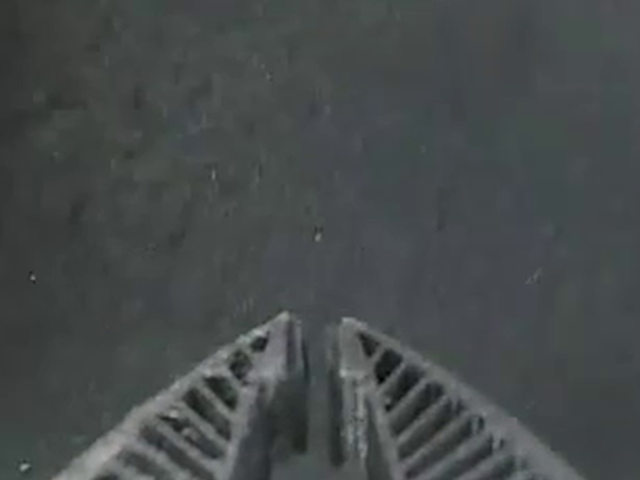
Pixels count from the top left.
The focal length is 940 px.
From the lens, point 374,126 is about 10.1 inches away.
Point 101,80 and point 115,182 sit about 1.2 inches from each other.
Measured in 3D, the distance from point 144,86 to point 232,205 is 1.6 inches.
Point 115,182 lies at roughly 9.7 inches from the camera.
The camera is separated from point 101,80 by 10.0 inches.
